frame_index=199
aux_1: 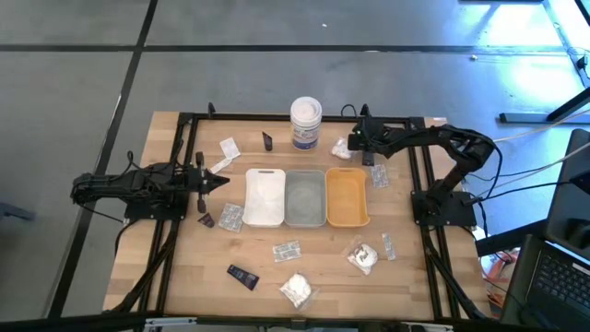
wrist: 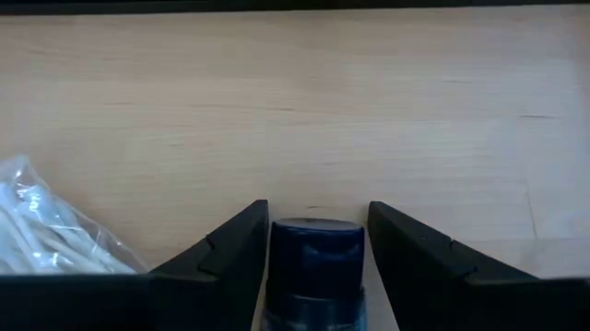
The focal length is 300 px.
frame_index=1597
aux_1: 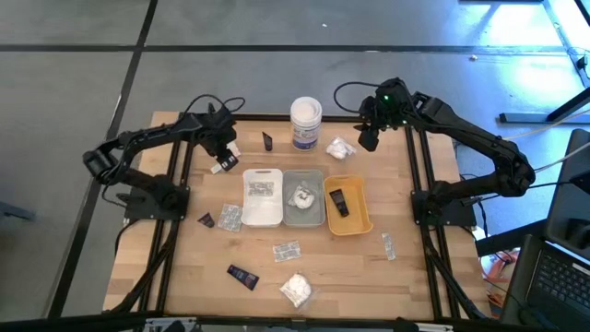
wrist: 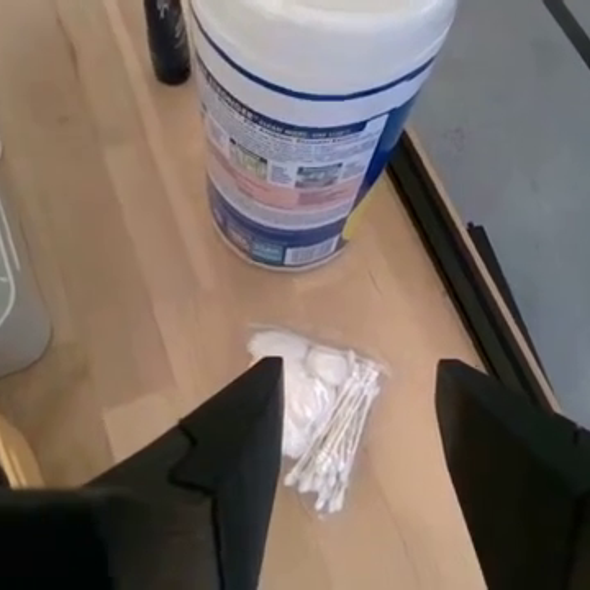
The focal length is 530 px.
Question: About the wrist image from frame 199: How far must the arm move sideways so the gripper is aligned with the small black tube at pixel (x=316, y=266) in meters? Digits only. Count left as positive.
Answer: +0.004

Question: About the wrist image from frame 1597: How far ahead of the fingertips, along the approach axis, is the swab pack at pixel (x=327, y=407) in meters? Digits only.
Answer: 0.175

